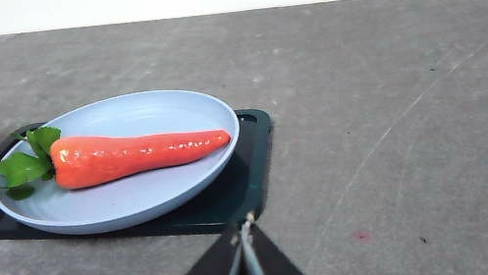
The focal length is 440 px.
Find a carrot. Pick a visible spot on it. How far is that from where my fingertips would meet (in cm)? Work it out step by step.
Where the fingertips would meet: at (246, 255), depth ≈ 12.3 cm
Carrot: at (87, 160), depth ≈ 33.8 cm
Forward = object depth − fingertip depth = 33.8 − 12.3 = 21.5 cm
Right of the fingertips ≈ -11.9 cm
Down from the fingertips ≈ -2.1 cm
Total distance = √(forward² + right² + down²) = √(21.5² + (-11.9)² + (-2.1)²) = 24.7 cm
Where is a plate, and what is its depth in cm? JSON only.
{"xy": [52, 203], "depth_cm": 34.7}
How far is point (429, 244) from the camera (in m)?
0.27
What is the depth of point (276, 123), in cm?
41.9
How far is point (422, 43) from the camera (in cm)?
52.2
